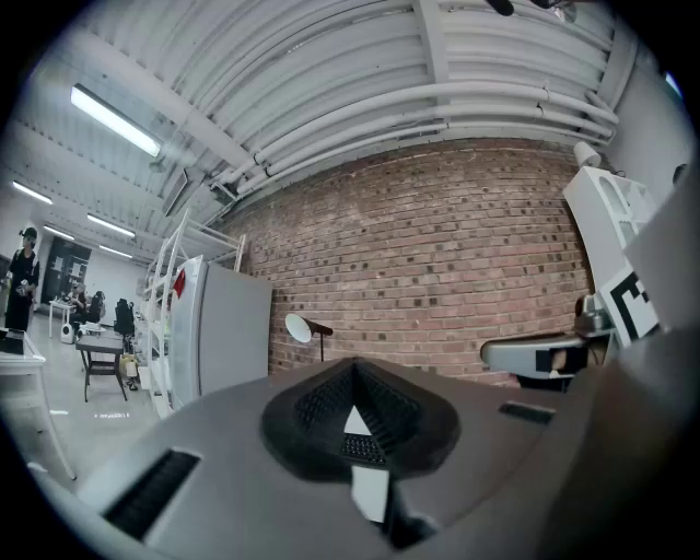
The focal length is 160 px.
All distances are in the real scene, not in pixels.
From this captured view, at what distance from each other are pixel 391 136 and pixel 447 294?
1147 mm

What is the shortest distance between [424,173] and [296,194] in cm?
109.1

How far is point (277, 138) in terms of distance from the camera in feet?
3.995

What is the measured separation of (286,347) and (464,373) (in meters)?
1.084

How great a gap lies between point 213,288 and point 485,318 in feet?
4.583

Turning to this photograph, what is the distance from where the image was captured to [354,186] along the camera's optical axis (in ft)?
3.775

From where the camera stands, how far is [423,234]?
88.5 cm

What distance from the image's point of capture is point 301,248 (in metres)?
1.198

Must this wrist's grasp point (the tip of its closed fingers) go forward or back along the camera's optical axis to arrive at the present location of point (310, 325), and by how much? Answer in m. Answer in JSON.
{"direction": "forward", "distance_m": 0.601}

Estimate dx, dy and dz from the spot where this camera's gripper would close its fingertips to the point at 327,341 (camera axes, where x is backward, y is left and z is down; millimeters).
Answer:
(-847, 148, 323)

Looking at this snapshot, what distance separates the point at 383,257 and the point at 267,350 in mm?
988

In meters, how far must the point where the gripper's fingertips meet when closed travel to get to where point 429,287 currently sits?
0.814

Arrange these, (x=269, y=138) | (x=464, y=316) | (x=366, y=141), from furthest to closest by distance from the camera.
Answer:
(x=269, y=138), (x=366, y=141), (x=464, y=316)

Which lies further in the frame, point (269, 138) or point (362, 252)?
point (269, 138)

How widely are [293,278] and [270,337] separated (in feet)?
1.570

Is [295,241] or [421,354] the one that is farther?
[295,241]

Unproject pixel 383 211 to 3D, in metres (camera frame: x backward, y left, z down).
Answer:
(-1.015, -0.212, -0.442)

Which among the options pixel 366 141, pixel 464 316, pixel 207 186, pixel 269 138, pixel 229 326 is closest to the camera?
pixel 464 316

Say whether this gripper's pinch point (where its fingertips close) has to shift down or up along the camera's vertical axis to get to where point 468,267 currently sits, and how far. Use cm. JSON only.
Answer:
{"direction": "up", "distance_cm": 11.8}

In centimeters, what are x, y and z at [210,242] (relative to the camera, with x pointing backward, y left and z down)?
(-121.8, 127.3, -34.1)

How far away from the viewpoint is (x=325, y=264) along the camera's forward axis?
108.7 centimetres

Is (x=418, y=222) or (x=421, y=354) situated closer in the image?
(x=421, y=354)

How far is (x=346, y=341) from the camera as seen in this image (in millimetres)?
915

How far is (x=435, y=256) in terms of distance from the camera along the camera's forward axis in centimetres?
83.5

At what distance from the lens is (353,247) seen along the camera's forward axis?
1035 millimetres

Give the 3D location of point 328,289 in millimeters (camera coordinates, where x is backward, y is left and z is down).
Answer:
(-1035, 139, 61)

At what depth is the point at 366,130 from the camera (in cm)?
92.3
